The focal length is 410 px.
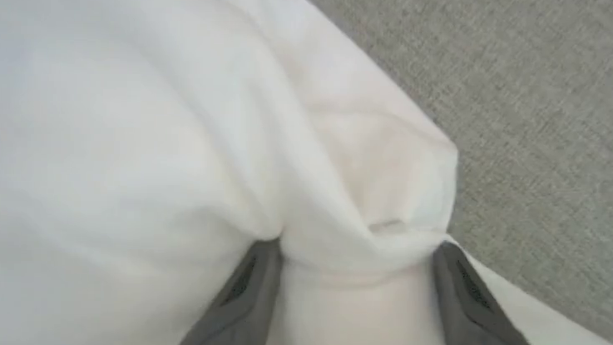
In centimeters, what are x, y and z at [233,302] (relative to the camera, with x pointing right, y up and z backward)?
(-1.5, -2.6, -8.3)

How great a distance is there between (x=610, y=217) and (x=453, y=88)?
5.1cm

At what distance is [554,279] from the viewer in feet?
0.308

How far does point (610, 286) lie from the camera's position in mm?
92

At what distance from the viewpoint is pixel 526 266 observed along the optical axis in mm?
95

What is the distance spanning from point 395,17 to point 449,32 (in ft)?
0.047

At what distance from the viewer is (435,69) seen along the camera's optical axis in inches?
4.10

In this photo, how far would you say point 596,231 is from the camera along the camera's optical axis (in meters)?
0.095

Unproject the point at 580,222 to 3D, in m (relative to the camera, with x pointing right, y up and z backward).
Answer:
(0.068, -0.012, -0.095)

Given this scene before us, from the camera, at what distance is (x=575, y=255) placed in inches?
3.70

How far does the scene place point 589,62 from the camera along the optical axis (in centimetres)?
10.1

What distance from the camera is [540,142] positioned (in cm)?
9.9
